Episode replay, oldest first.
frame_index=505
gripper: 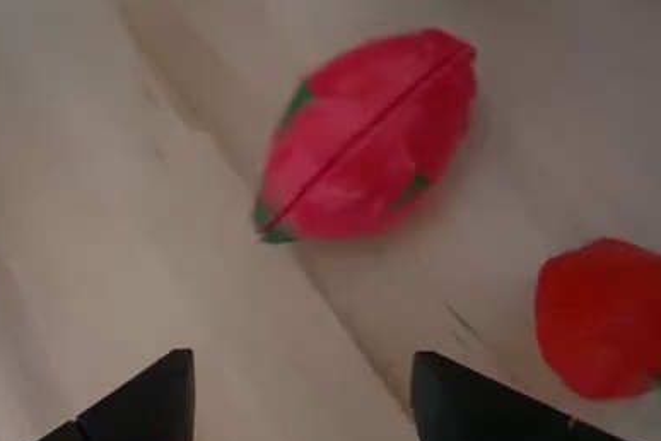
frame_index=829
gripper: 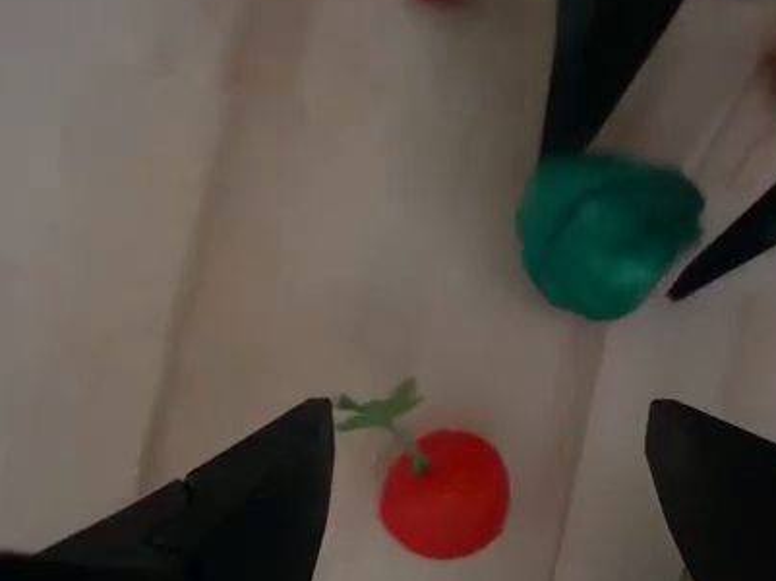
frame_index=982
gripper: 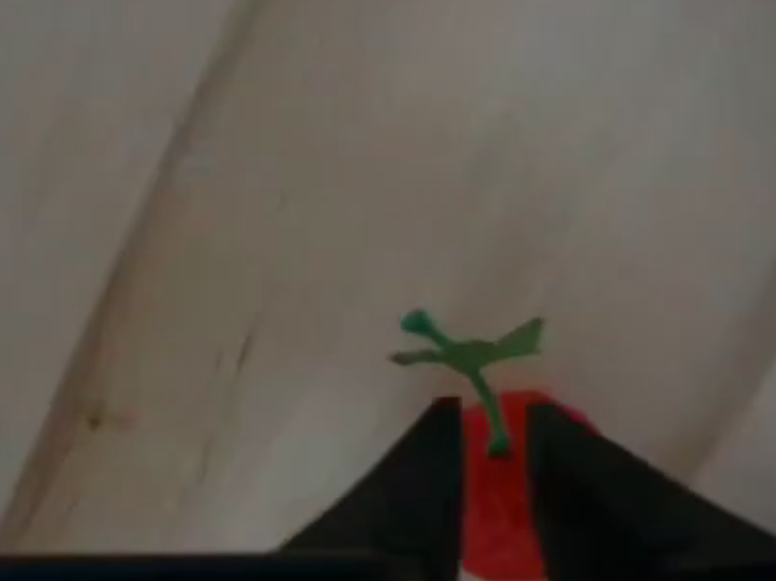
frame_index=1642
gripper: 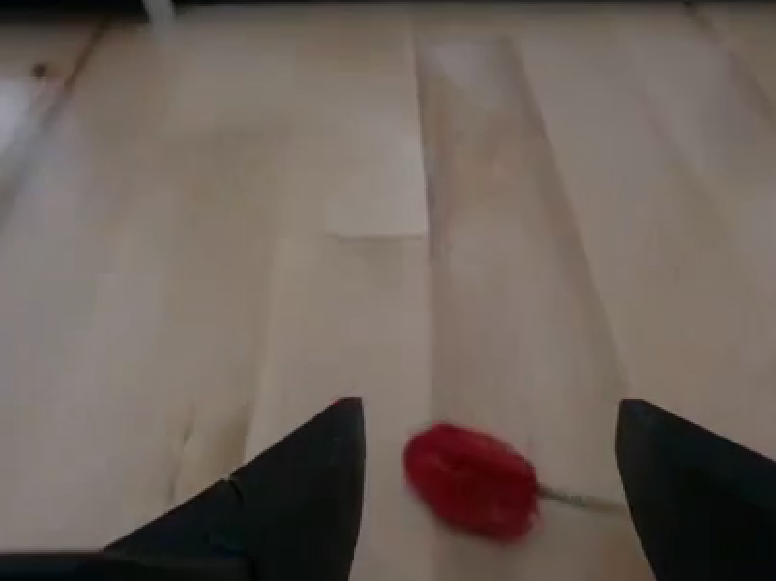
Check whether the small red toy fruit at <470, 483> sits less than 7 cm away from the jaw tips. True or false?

True

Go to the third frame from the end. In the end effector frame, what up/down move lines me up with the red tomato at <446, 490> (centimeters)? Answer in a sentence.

On the wrist cam picture, the red tomato at <446, 490> is away from where the fingers aim, vertically, by 5.0 cm down.

